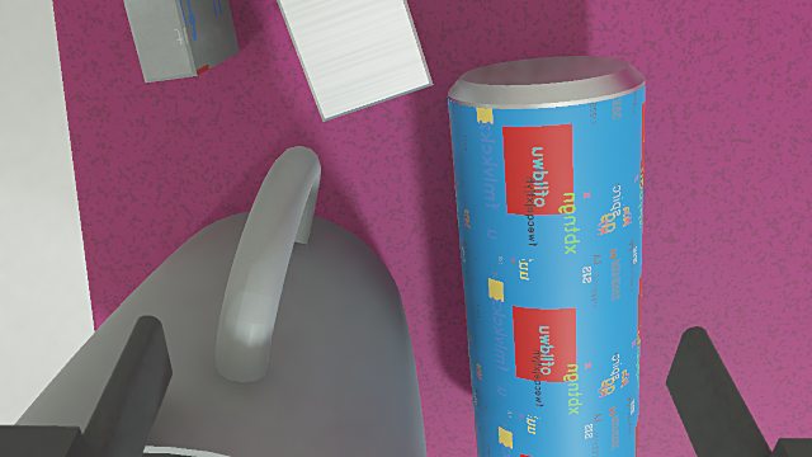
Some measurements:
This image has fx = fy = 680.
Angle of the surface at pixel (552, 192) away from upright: 80°
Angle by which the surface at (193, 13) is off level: 90°
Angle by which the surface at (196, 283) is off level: 88°
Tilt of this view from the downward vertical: 21°
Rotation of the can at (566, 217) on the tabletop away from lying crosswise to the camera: 84°
